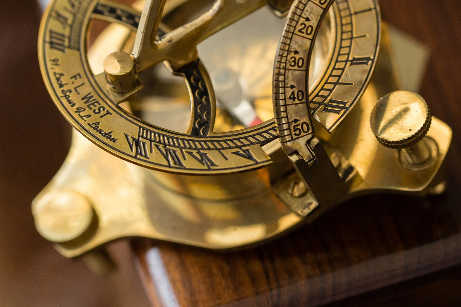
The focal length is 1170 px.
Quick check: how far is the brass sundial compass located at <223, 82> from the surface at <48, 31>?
The Euclidean distance from the brass sundial compass located at <223, 82> to the surface at <48, 31> measures 0.042 metres.

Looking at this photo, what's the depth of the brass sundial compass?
From the look of it, the brass sundial compass is 0.268 metres from the camera.

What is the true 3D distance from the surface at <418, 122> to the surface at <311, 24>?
In the real scene, the surface at <418, 122> and the surface at <311, 24> are separated by 0.031 metres, point to point.

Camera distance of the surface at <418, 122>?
The z-distance from the camera to the surface at <418, 122> is 0.243 metres.

